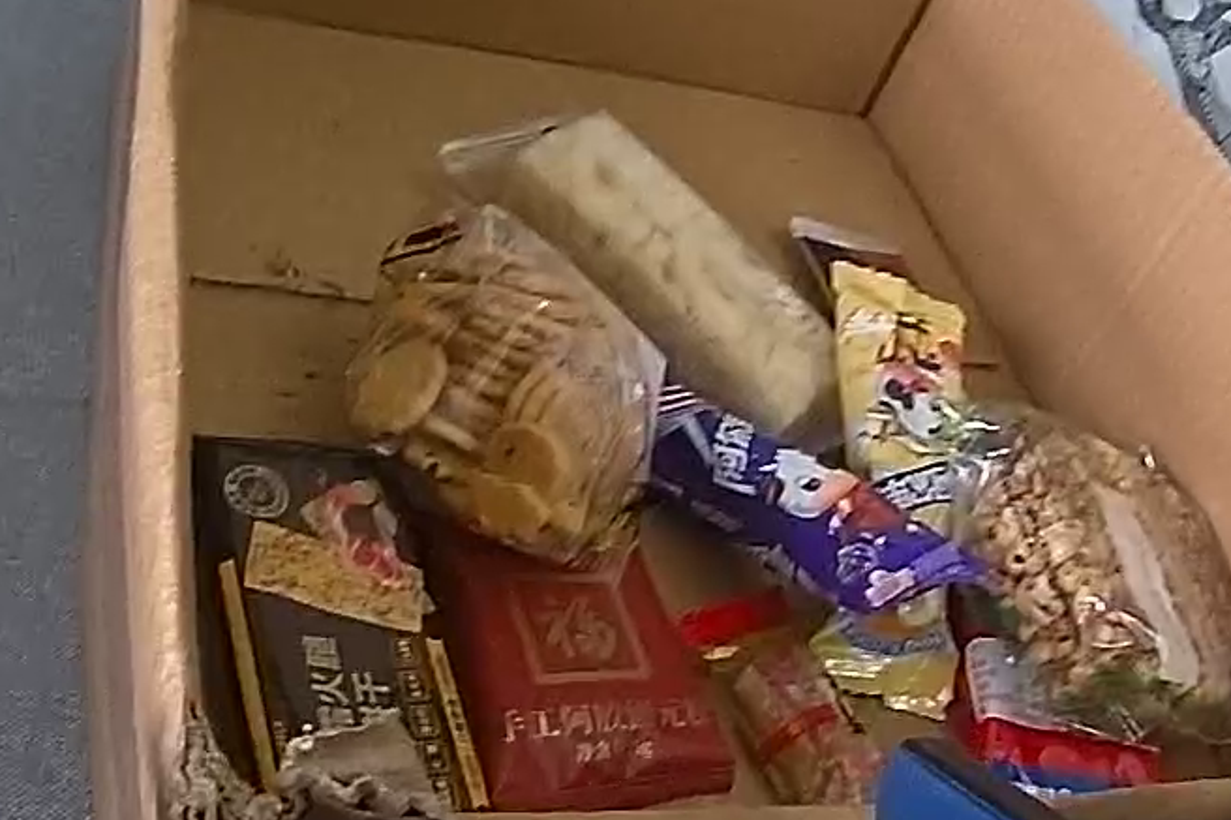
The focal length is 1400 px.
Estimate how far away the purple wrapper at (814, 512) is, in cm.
31.9
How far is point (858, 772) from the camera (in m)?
0.28
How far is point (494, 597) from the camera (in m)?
0.29
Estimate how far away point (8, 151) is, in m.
0.41
